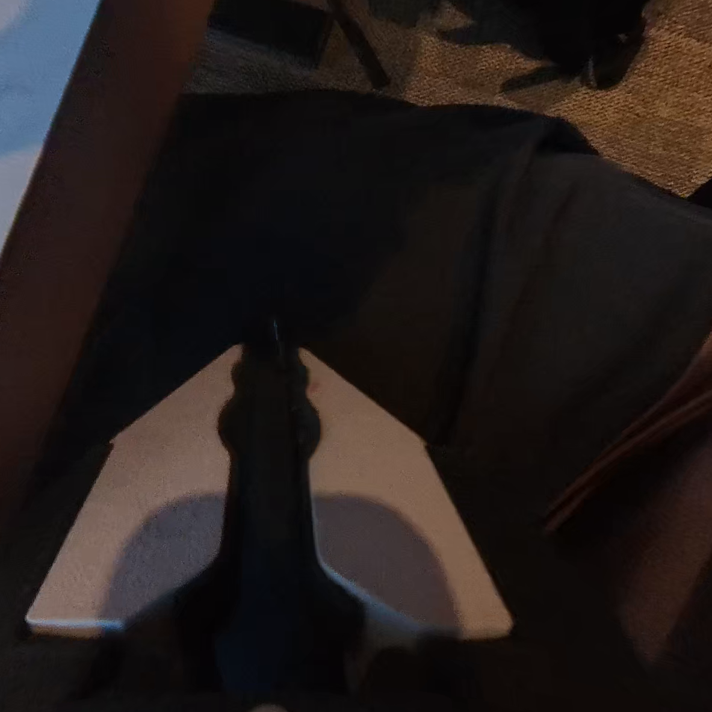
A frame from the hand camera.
* **measured depth of the surface at (192, 652) (metres):** 0.066
* **distance from camera to the surface at (564, 126) (metres):** 0.196
* **the surface at (422, 73) or the surface at (697, 607) in front:** surface at (697, 607)
* **the surface at (623, 507) z-depth (metres):** 0.133
* **the surface at (84, 380) z-depth (metres):** 0.119
* **the surface at (674, 481) depth value (metres):** 0.132
* **straight-line distance the surface at (674, 481) to the surface at (623, 507) (metres):** 0.013
